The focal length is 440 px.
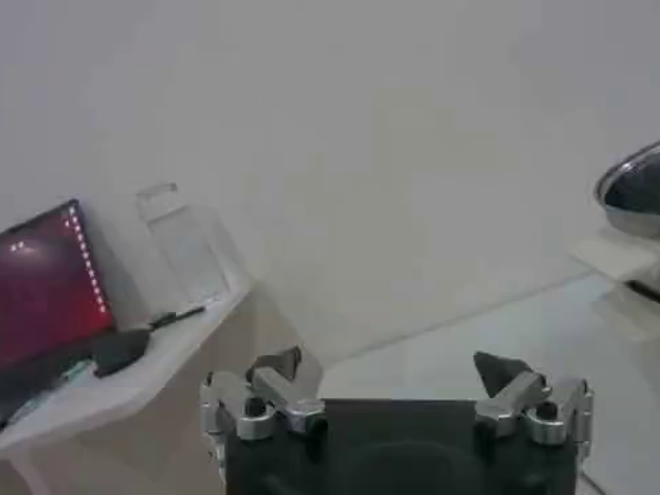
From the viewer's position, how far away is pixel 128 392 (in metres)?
0.518

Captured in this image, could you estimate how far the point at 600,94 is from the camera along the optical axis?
2.024ft

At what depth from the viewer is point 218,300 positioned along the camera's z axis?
74.6cm

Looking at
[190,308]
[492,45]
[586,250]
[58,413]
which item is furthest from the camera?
[190,308]

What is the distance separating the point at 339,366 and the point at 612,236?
56.1 cm

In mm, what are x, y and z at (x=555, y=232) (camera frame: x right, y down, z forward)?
(366, -25, 688)

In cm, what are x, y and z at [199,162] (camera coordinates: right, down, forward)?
(-21.9, -14.5, 77.4)

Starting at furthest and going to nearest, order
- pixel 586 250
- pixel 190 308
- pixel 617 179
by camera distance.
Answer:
pixel 190 308 → pixel 617 179 → pixel 586 250

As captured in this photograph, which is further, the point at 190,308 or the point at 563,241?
the point at 190,308

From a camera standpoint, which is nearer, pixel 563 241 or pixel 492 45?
pixel 492 45

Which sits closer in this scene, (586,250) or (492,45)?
(586,250)

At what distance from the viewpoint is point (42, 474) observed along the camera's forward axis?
3.378 ft

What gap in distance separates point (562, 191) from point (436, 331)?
0.310 meters

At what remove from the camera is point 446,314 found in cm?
76.3

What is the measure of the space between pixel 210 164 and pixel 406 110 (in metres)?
0.341

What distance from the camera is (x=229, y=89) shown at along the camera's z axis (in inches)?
28.61

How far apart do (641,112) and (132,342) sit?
806 mm

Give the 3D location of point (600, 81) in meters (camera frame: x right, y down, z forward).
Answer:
(0.394, -0.242, 0.611)

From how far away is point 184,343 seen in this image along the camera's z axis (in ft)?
1.996

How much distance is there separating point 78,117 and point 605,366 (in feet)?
2.919

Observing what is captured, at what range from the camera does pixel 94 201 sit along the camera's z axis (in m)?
0.837

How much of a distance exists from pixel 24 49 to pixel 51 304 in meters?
0.443

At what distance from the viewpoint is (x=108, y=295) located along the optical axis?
0.890m
